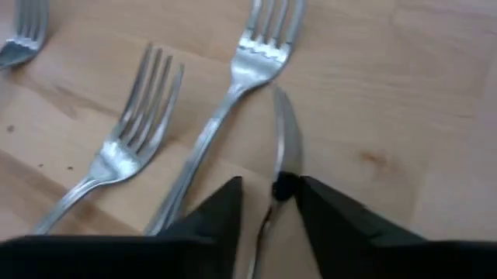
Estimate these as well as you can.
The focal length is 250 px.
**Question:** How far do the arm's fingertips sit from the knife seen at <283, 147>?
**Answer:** 21 millimetres

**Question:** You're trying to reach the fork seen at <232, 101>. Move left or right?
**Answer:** Left

